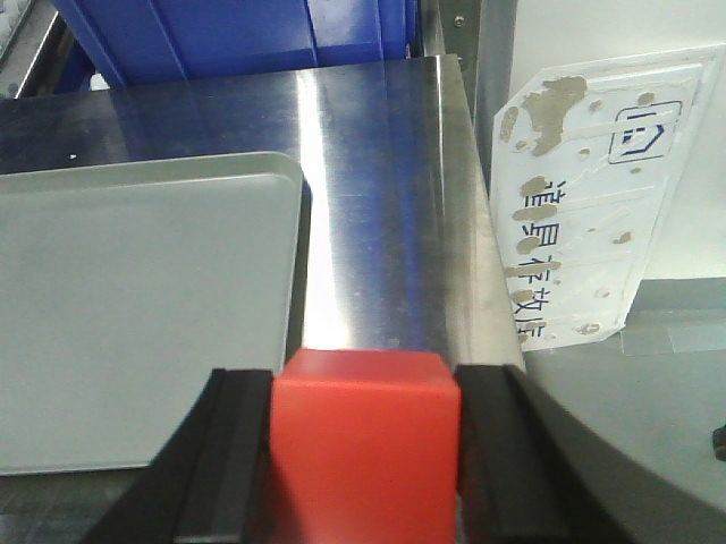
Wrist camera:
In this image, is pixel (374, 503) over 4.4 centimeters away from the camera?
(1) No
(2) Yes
2
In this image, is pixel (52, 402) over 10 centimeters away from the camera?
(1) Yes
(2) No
1
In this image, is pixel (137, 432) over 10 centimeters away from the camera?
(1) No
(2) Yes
2
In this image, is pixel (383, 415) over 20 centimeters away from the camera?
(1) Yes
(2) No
2
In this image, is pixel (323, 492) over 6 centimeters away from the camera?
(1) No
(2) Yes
2
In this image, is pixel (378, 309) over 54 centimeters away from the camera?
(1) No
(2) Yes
1
